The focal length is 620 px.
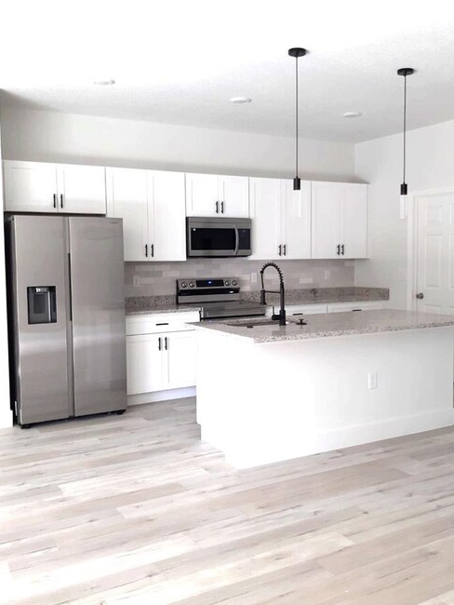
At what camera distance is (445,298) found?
631cm

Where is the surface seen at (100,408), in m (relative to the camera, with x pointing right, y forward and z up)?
(-1.07, 5.31, -0.90)

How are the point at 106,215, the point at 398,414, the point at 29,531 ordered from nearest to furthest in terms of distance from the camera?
1. the point at 29,531
2. the point at 398,414
3. the point at 106,215

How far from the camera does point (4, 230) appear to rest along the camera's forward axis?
507 centimetres

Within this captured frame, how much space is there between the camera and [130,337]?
18.4 ft

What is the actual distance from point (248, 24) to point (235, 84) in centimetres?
124

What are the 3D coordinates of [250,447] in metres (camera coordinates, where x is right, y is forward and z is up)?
(0.16, 4.04, -0.94)

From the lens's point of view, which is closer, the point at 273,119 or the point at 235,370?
the point at 235,370

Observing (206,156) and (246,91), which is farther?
(206,156)

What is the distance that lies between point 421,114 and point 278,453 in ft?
12.0

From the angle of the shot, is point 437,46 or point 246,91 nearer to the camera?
point 437,46

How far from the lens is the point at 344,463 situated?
4069mm

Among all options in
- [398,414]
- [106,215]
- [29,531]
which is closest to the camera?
[29,531]

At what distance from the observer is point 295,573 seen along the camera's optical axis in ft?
8.79

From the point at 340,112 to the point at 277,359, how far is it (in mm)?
2849

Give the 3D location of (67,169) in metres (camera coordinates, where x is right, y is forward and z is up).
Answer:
(-1.40, 5.48, 1.16)

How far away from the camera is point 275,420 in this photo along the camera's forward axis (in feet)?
13.6

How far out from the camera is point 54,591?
261 centimetres

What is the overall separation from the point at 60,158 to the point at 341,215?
124 inches

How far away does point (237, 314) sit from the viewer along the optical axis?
20.2 ft

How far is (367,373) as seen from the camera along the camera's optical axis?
4473 mm

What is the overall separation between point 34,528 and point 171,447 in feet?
4.56

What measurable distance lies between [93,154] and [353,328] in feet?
10.7
